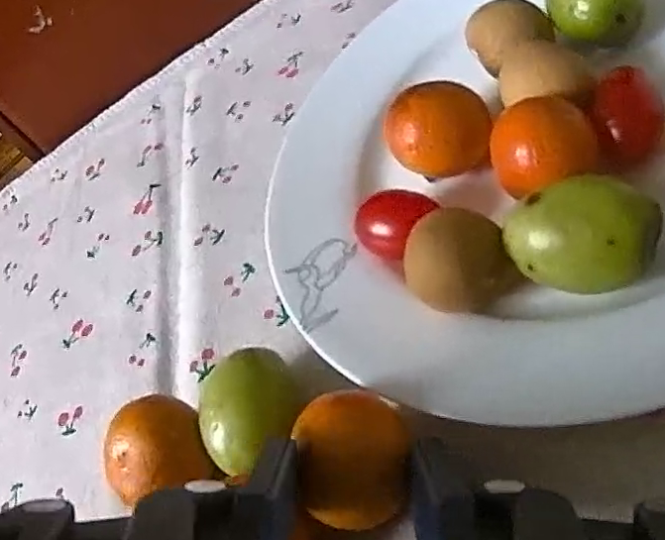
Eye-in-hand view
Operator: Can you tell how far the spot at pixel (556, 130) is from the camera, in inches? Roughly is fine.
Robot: About 7 in
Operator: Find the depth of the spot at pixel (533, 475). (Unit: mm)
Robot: About 156 mm
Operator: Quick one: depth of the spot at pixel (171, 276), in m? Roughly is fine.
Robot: About 0.28 m
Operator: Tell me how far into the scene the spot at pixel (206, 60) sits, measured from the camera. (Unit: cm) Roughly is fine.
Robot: About 37 cm
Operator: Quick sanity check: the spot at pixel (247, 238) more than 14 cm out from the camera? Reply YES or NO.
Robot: YES
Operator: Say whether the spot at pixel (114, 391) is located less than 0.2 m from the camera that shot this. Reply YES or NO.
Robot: NO
